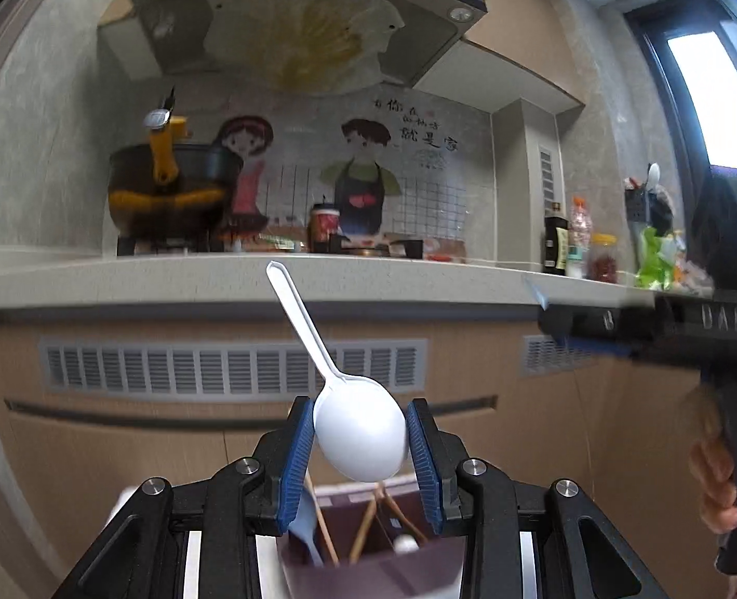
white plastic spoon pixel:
column 358, row 431
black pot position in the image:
column 170, row 188
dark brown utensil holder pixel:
column 373, row 577
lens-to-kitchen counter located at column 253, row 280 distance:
35 cm
